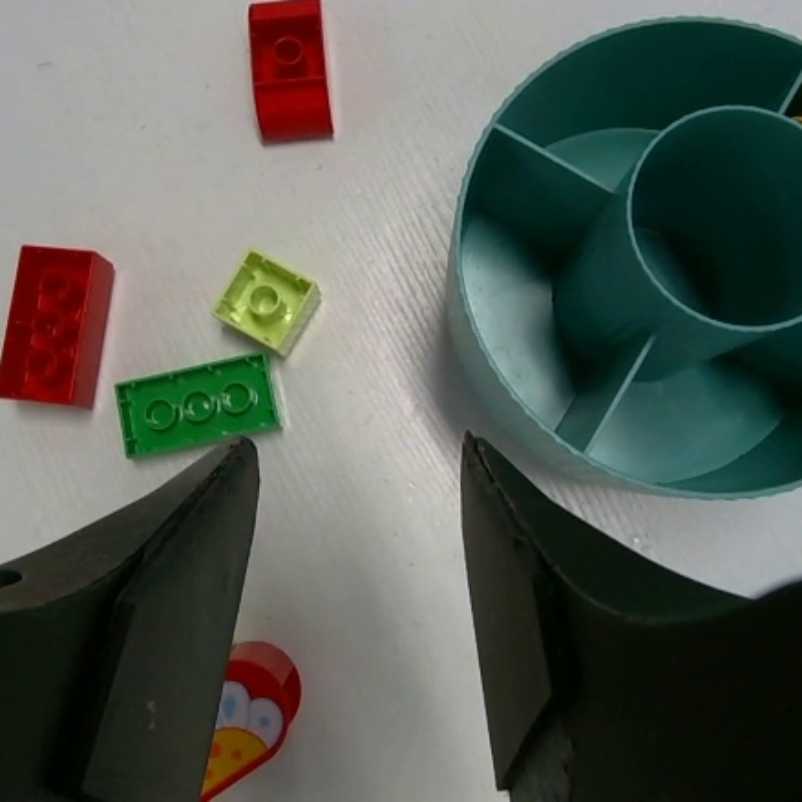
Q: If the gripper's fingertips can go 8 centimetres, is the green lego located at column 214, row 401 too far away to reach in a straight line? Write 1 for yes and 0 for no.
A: 1
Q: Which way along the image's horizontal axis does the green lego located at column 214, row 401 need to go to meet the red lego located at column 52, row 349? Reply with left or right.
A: left
